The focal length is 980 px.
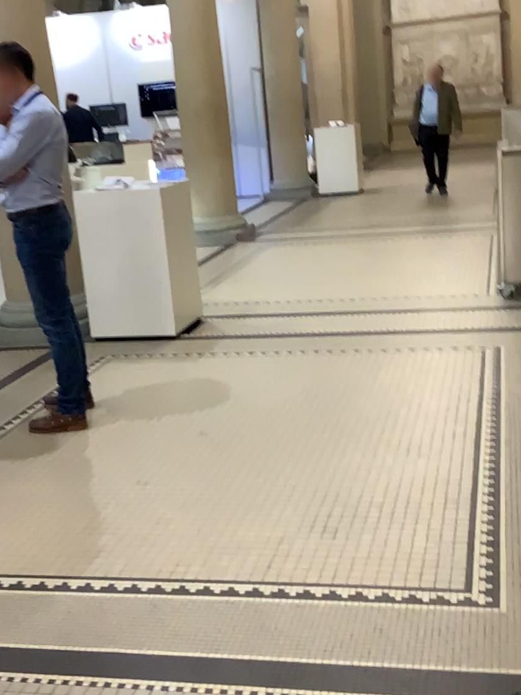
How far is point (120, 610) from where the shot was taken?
299 cm

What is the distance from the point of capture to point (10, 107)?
4.48 m

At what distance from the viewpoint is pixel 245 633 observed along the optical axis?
2811mm

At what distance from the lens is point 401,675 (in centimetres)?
254

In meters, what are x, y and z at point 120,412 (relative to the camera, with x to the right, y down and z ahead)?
(-0.70, 0.32, 4.94)

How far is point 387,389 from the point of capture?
4.84 meters

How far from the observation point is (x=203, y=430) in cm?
456

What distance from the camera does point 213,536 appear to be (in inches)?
136

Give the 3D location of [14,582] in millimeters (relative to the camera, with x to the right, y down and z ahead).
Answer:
(-803, 767, 3239)

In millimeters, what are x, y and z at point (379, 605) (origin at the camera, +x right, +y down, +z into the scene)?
(346, 754, 2895)

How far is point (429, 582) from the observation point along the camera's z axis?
300 cm

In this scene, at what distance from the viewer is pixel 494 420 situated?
14.1ft
